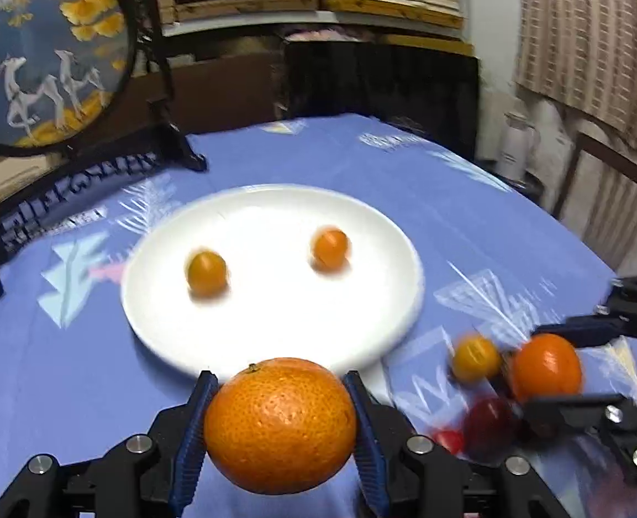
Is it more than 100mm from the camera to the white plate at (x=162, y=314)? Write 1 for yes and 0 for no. 1
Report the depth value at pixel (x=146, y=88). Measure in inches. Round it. 39
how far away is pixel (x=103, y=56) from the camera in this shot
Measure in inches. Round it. 14
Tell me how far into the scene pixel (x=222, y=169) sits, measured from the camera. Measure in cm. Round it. 53
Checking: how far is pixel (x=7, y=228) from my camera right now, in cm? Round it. 33
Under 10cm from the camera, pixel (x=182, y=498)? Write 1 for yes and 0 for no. 1
